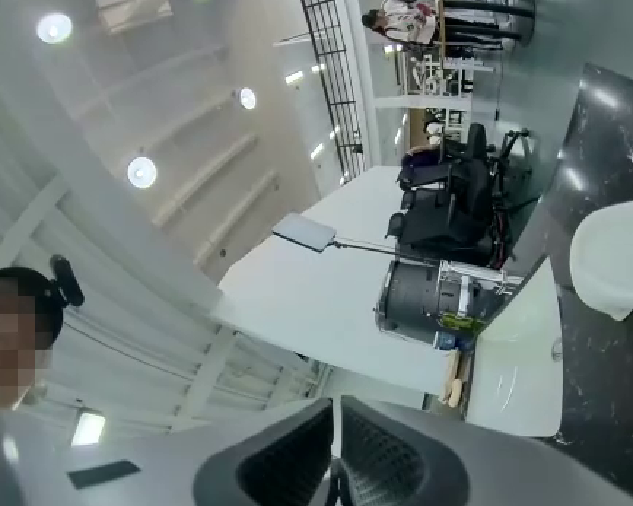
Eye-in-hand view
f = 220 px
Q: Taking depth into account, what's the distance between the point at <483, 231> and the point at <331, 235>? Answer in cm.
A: 118.5 centimetres
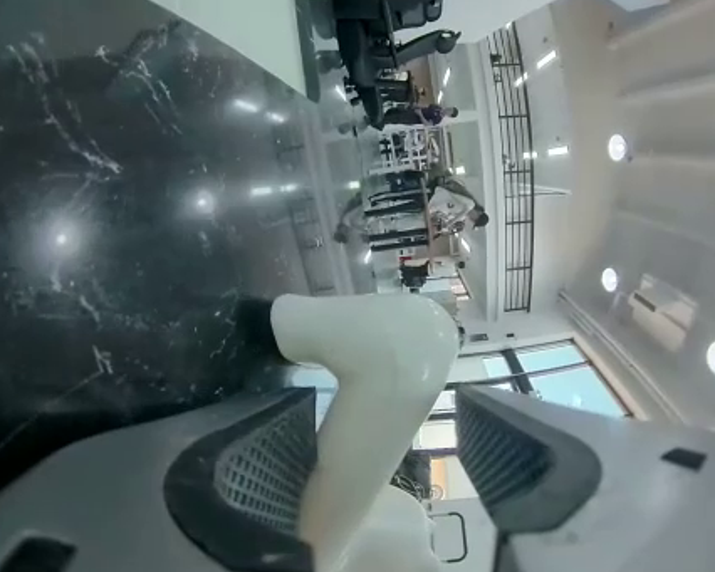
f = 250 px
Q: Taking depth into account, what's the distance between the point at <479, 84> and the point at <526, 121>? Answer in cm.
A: 141.9 centimetres
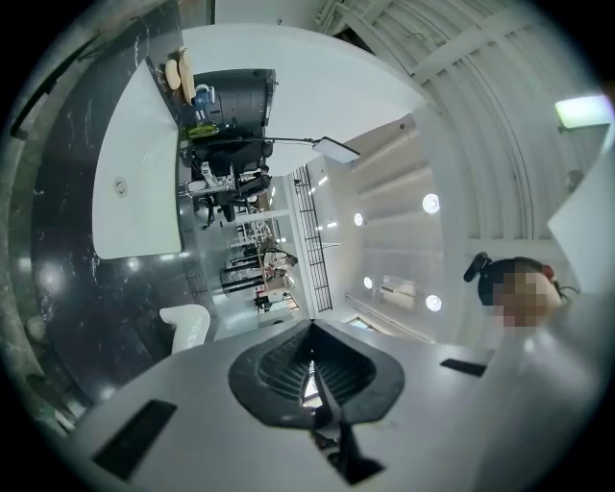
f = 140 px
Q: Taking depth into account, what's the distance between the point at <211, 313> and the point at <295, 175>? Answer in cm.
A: 735.7 centimetres
